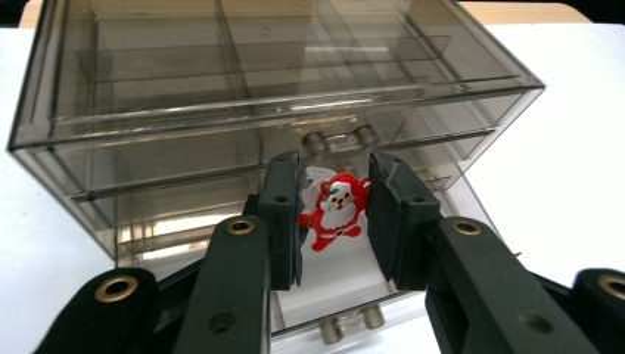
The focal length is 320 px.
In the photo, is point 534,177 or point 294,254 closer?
point 294,254

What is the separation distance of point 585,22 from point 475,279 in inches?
24.75

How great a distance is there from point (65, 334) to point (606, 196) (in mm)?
365

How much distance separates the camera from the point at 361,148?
0.16m

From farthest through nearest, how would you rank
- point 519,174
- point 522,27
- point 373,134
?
point 522,27, point 519,174, point 373,134

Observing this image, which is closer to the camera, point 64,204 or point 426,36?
point 64,204

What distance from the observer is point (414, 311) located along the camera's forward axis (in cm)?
19.0

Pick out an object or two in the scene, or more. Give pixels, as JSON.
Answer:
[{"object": "drawer box", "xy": [184, 89]}]

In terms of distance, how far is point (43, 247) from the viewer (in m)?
0.18

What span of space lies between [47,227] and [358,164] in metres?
0.18

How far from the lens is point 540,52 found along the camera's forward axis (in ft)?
1.29

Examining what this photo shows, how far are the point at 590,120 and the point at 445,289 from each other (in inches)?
14.84

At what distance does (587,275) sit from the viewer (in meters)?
0.06

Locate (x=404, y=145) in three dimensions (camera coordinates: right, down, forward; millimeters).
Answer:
(52, -17, 176)

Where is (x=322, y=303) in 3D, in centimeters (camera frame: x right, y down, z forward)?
(0.6, 7.2, 18.2)

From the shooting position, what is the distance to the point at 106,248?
15.6 cm

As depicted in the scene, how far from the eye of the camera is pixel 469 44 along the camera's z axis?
0.666 ft

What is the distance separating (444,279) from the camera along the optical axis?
0.07 metres
